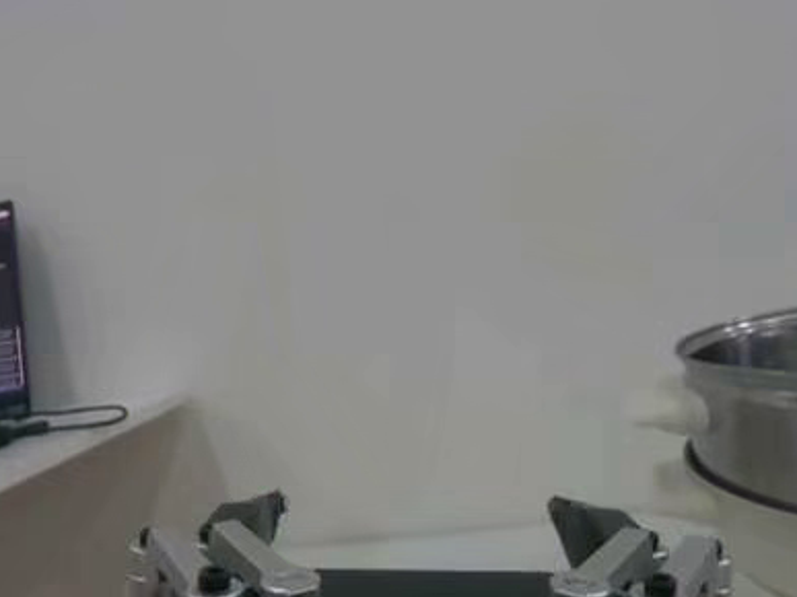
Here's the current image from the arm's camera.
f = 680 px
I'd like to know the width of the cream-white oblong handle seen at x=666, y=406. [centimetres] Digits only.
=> 4.8
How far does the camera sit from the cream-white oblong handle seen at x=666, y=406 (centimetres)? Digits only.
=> 41.9
